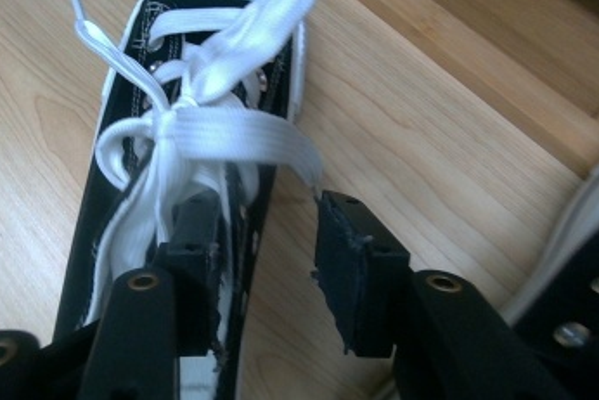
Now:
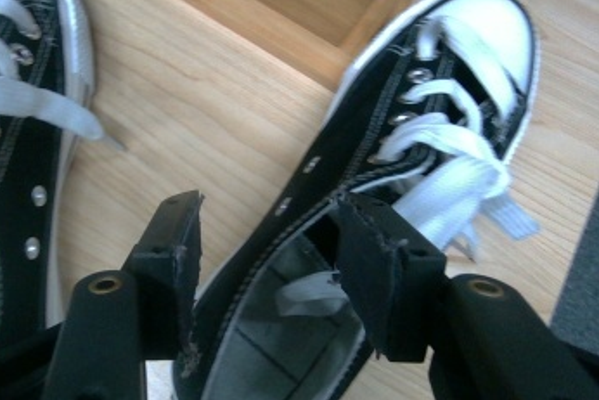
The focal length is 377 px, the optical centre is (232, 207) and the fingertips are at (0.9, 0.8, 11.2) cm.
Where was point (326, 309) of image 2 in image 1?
out of view
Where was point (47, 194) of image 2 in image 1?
[258, 242]
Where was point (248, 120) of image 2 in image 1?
[462, 186]
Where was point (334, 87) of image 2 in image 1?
[584, 173]
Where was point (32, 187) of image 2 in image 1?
[252, 233]
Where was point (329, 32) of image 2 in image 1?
[582, 97]
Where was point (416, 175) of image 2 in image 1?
out of view
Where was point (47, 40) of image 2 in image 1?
[279, 65]
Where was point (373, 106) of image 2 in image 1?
out of view
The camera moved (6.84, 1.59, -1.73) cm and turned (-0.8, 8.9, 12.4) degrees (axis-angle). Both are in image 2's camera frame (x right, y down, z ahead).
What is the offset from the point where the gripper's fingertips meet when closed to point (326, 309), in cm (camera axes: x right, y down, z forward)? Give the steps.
Match in image 1: out of view, so can't triangulate
Estimated depth ~ 14.3 cm
Right of the camera = (x - centre x) * depth / focal length = (326 - 232) * 14.3 / 377 = 3.6 cm
Down from the camera = (y - centre y) * depth / focal length = (309 - 207) * 14.3 / 377 = 3.9 cm
From the fingertips = (right, down, depth) - fingertips = (3.6, 3.9, 14.3) - (0.9, 0.8, 11.2) = (2.7, 3.1, 3.1) cm
Would the fingertips close on that exact spot? no
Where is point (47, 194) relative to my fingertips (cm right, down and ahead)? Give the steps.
Match in image 1: (258, 242)
Lens distortion: small
Without the rotation = (258, 242) rotated by (0.8, -8.9, -12.4) degrees = (206, 237)
Disparity in x = 206 - 47 = 159 px
Pixels from centre = 206 - 232 = -26 px
Depth = (focal length * move right - pixels from centre * move ahead) / disparity = (377 * 6.84 - (-26) * (-1.73)) / 159 = (2578.68 - 44.98) / 159 = 2533.7 / 159 = 15.9 cm
Right of the camera = (x - centre x) * depth / focal length = (47 - 232) * 15.9 / 377 = -7.8 cm
Down from the camera = (y - centre y) * depth / focal length = (194 - 207) * 15.9 / 377 = -0.5 cm
From the fingertips = (right, down, depth) - fingertips = (-7.8, -0.5, 15.9) - (0.9, 0.8, 11.2) = (-8.7, -1.3, 4.7) cm
Would the fingertips close on that exact spot? no
